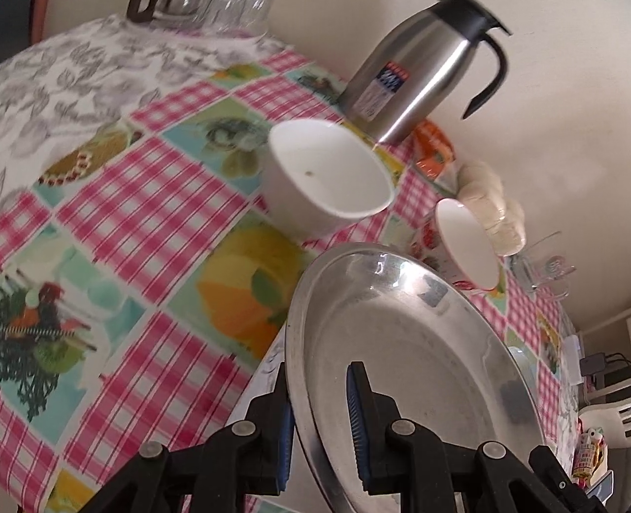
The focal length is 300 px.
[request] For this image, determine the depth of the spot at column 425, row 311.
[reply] 20.7 cm
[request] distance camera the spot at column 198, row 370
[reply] 17.9 cm
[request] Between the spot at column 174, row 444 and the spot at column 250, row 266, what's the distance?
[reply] 14.3 cm
